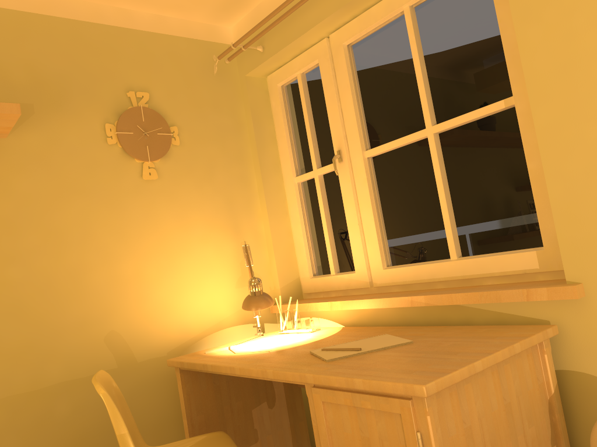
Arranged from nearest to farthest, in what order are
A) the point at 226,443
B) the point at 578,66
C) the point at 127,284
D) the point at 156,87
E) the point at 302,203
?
the point at 578,66
the point at 226,443
the point at 127,284
the point at 156,87
the point at 302,203

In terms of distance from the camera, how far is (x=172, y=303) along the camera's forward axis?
242 centimetres

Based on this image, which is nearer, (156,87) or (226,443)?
(226,443)

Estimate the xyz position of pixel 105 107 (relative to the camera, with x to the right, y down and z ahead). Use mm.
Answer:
(-886, -535, 2377)

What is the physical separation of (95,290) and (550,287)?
1.76m

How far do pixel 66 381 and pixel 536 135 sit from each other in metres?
2.01

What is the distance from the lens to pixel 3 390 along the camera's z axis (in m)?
1.95

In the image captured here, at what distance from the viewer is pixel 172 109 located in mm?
2588

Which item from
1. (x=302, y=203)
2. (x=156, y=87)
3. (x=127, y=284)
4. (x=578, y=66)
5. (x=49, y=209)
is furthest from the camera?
(x=302, y=203)

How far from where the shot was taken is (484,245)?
1.98 m

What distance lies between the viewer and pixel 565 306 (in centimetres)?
161

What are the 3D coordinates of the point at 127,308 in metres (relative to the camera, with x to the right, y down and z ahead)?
(-0.76, 0.38, 2.29)

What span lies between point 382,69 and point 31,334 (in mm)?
1833

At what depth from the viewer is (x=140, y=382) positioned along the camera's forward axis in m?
2.27

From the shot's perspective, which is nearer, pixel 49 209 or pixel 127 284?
pixel 49 209

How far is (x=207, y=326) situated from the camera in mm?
2517

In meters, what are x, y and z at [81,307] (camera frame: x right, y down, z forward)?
(-0.91, 0.35, 2.17)

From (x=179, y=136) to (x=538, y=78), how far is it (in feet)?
5.45

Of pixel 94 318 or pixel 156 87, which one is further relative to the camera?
pixel 156 87

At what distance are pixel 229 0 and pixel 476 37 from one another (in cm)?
129

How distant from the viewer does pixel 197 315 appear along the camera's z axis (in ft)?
8.18

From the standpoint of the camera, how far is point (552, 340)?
1.65m

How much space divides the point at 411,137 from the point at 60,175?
4.92 ft
